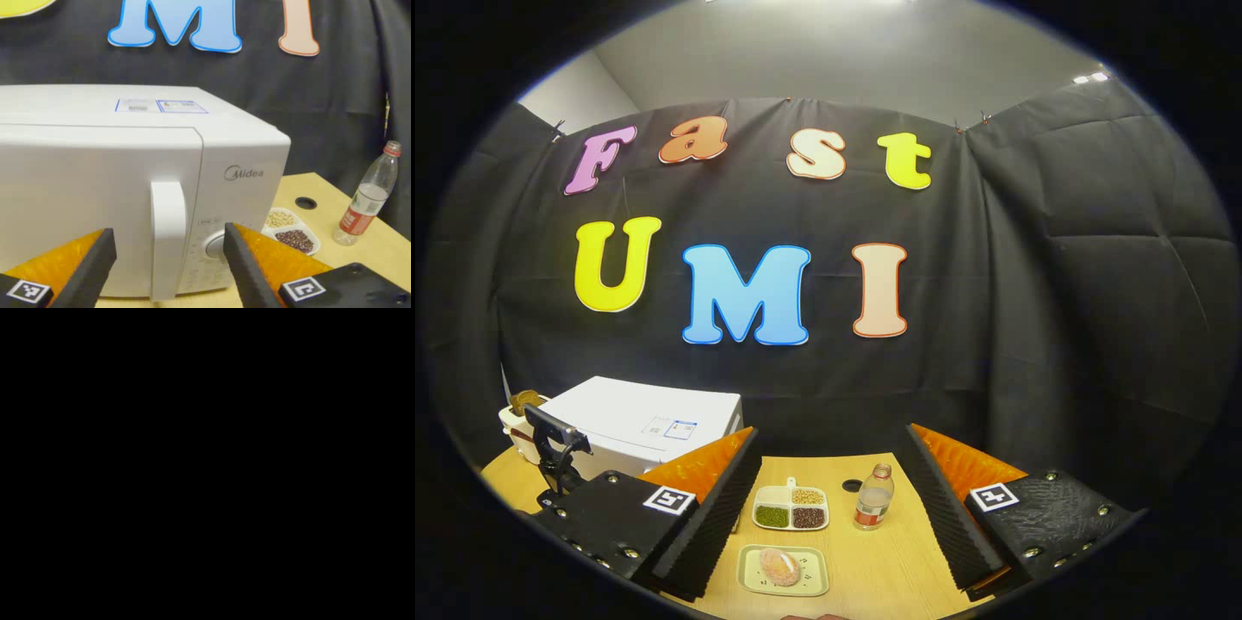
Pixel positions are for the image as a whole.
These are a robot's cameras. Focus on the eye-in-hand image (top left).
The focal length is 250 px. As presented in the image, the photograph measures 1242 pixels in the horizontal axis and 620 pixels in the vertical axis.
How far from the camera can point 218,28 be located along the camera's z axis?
0.546 meters

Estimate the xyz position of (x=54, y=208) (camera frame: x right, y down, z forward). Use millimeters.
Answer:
(-111, 52, 152)

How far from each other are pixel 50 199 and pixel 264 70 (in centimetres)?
64.4

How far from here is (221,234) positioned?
21.1 centimetres

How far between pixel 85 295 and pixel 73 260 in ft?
0.076

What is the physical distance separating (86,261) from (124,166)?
77 millimetres

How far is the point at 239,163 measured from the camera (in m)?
0.177

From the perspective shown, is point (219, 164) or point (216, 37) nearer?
point (219, 164)

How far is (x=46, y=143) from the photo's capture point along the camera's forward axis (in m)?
0.129

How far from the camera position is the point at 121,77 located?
52.8 centimetres

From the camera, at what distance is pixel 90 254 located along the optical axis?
10.4 centimetres

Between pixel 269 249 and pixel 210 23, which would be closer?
pixel 269 249

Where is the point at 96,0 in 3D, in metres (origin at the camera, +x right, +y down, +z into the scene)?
(-0.252, -0.418, 0.421)

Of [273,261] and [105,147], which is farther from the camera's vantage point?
[105,147]

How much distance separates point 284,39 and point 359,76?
0.353 metres

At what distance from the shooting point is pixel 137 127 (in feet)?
0.540

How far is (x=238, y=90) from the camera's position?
2.089 ft

